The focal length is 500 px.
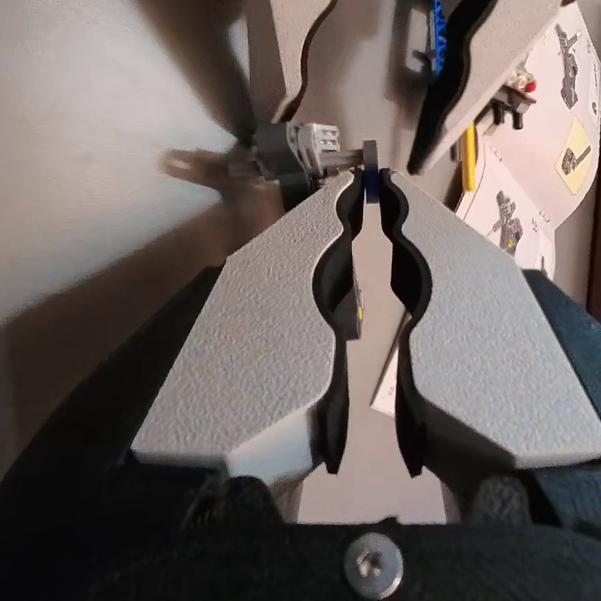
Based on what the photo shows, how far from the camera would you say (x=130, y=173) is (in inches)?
5.20

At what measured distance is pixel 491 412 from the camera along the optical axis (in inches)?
2.72

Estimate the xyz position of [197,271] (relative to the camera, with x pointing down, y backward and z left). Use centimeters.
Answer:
(-1.0, -14.8, 2.8)

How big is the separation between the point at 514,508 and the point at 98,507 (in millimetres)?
48

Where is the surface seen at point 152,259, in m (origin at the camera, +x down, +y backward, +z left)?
(-0.013, -0.140, 0.038)

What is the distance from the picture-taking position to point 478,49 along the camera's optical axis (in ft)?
0.39

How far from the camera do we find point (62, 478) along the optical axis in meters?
0.07

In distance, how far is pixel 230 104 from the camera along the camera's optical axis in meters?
0.14

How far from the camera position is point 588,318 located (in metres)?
0.08

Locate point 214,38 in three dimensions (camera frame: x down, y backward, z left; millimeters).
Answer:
(-76, -137, 24)

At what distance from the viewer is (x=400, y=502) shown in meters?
0.22

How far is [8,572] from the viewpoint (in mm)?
63

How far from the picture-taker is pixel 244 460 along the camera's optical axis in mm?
70
